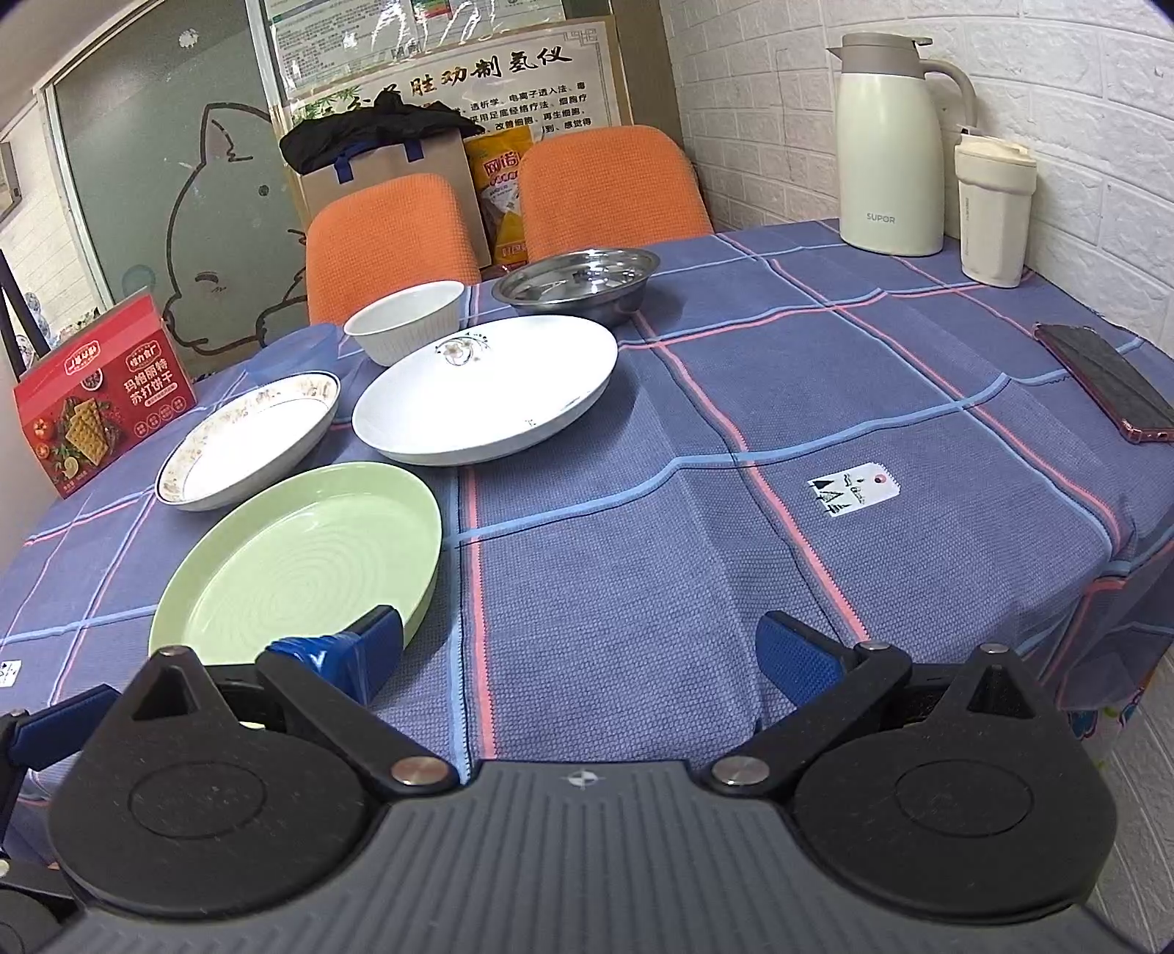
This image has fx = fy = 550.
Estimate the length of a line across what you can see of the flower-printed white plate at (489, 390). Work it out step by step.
Real size ~ 17.0 cm
Edges: (355, 432), (618, 351)
Size in pixels = sqrt((618 - 355)**2 + (432 - 351)**2) = 275 px
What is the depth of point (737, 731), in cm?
16.3
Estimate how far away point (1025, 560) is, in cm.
18.1
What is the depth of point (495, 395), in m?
0.372
